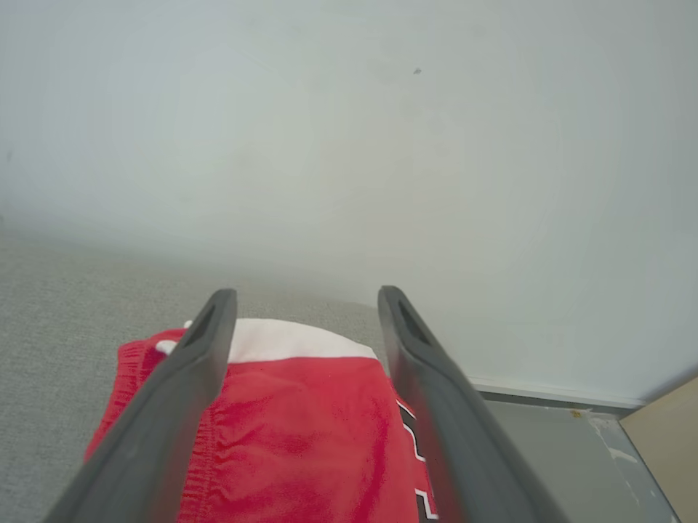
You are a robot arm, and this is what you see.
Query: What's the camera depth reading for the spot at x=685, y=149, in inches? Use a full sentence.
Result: From the viewpoint of this photo, the spot at x=685, y=149 is 17.4 inches away.
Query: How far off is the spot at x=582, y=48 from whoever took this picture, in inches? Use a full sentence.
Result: The spot at x=582, y=48 is at a depth of 14.5 inches.
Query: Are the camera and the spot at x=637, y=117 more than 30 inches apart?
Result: No.
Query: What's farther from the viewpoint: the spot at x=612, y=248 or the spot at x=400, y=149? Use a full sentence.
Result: Comparing how far the spot at x=612, y=248 and the spot at x=400, y=149 are from the camera, the farther is the spot at x=612, y=248.
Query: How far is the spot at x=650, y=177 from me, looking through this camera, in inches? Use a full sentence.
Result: In camera coordinates, the spot at x=650, y=177 has a depth of 18.0 inches.
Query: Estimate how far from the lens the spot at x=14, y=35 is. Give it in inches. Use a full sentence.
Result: Judging by eye, the spot at x=14, y=35 is 11.7 inches from the camera.
